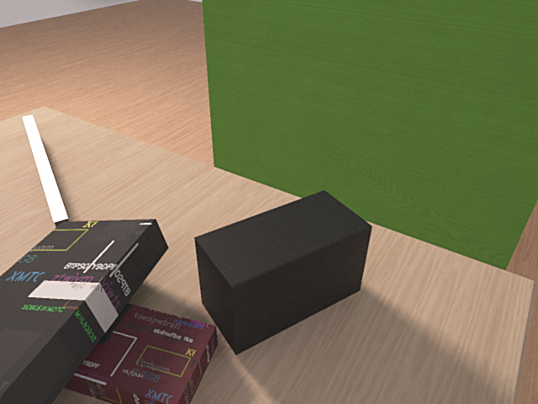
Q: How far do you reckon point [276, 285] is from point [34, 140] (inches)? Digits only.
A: 11.7
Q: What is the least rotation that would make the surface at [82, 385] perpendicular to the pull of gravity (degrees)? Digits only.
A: 90
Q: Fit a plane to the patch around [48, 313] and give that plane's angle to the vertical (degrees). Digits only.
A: 75
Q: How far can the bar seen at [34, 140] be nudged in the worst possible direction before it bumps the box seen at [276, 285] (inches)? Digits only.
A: 4.5
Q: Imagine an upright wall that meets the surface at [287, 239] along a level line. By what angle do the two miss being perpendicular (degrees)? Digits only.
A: 0
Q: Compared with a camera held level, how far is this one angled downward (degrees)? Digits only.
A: 35
